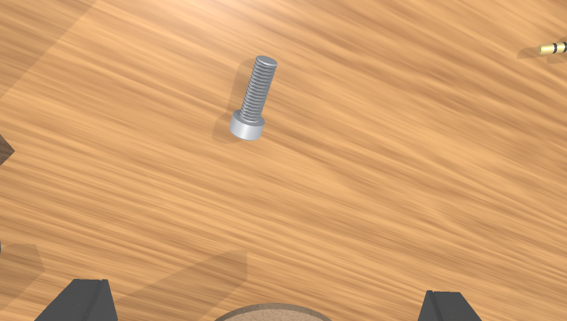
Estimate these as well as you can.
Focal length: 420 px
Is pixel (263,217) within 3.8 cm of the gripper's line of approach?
Yes.
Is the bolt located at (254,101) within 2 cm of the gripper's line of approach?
No.
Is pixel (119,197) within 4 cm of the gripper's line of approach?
No.
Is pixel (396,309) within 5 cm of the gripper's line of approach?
No.
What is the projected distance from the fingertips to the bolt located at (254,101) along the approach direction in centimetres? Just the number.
5.8
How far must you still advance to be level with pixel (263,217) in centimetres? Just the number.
6.7
